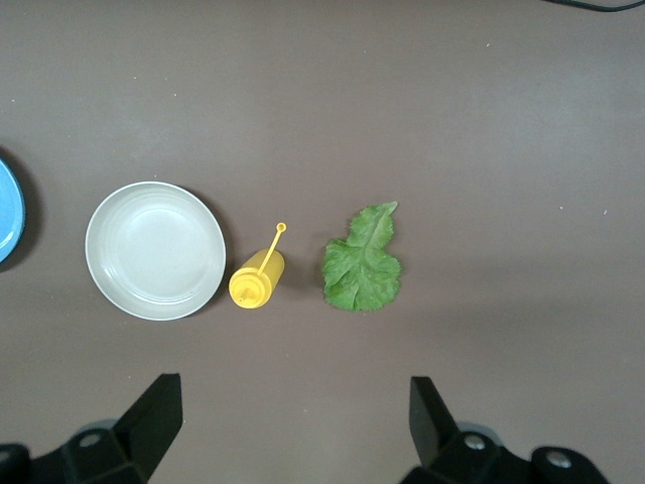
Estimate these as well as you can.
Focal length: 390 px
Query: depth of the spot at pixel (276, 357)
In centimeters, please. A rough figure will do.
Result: 59 cm
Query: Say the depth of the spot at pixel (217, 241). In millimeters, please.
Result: 553 mm
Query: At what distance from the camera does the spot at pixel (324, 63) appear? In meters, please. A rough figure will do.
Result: 0.53 m
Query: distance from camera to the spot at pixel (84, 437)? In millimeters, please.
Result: 108 mm
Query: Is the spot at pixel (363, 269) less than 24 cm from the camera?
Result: No
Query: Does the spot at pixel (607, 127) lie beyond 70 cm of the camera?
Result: No
